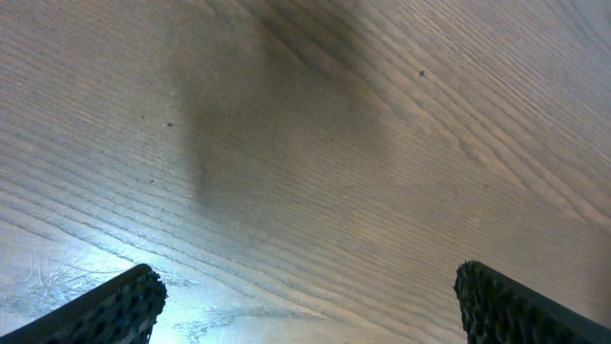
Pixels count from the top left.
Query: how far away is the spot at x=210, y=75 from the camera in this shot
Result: 8.7 in.
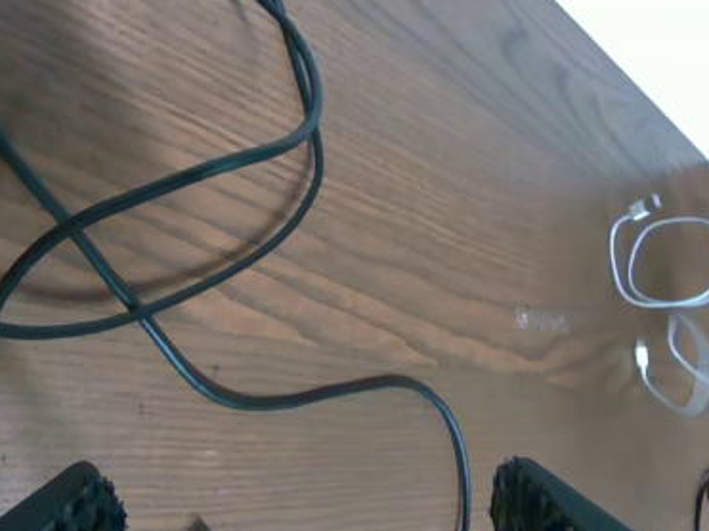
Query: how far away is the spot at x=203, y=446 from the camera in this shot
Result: 10.0 in.
